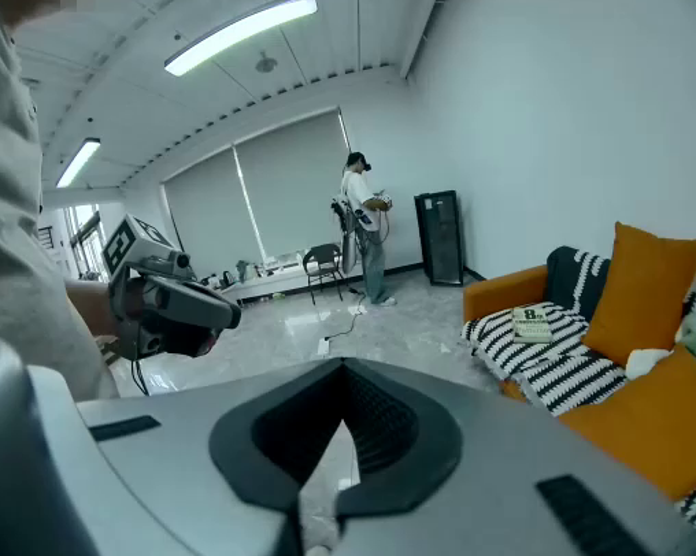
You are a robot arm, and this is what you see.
Tell me the distance between the book at x=536, y=322 and the black speaker at x=440, y=240. Tell me briefly.
Answer:
Straight line: 1.55 metres.
Compute the depth of the black speaker at x=440, y=240 in camera coordinates. Tell me briefly.
Answer:
Depth: 2.19 metres.
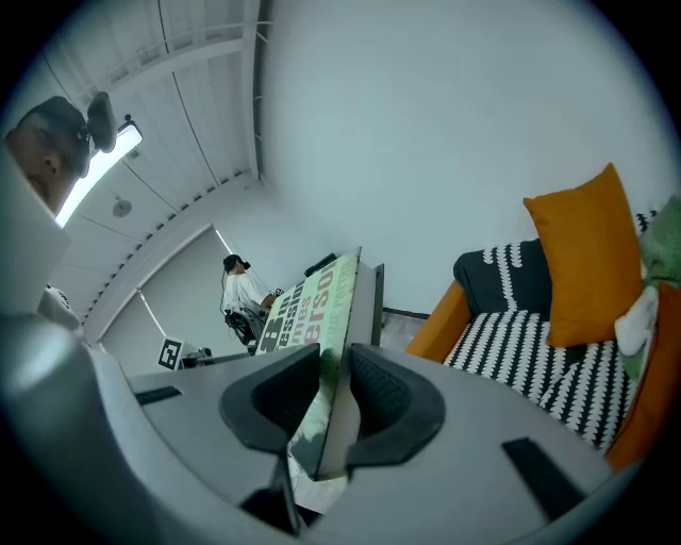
Tell me the distance between the surface at x=201, y=211 and the book at x=319, y=320. Tell me briefly.
Answer:
Straight line: 2.99 metres.
Compute the depth of the book at x=319, y=320 in camera coordinates. Tell me briefly.
Answer:
Depth: 0.13 metres.
